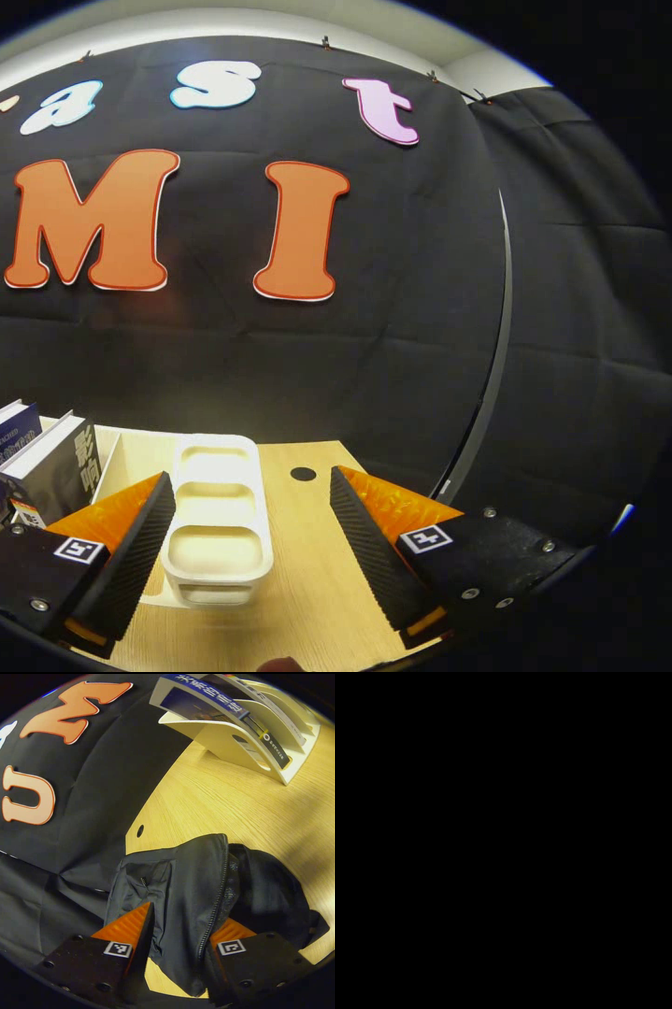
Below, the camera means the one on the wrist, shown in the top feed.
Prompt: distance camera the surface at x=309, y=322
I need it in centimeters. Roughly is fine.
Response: 56

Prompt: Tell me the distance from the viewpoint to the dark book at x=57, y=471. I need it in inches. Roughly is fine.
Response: 6

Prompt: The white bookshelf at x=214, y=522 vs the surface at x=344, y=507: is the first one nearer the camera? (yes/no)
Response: no

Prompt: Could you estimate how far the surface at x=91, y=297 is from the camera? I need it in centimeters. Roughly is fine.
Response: 39

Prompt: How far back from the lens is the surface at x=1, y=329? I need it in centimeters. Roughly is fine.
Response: 32

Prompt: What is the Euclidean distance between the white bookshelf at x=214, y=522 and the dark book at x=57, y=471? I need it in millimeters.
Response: 150

